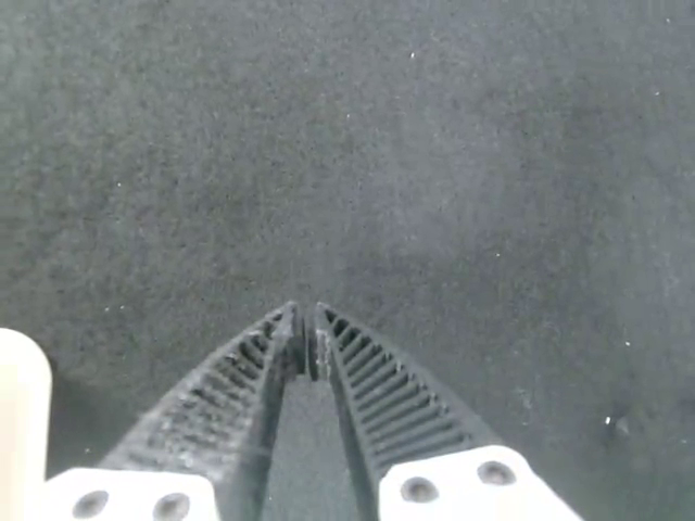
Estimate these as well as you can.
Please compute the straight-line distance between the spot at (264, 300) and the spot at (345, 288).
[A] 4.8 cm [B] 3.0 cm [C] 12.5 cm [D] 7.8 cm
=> B
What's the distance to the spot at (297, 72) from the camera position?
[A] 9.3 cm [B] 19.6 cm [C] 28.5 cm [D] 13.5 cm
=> B
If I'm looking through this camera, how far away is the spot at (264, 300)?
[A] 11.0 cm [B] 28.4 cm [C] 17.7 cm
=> C
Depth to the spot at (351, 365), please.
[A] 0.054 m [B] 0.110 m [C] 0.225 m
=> B
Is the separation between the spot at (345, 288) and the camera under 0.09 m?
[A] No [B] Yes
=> A
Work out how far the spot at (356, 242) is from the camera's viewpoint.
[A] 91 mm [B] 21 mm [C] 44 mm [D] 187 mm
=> D
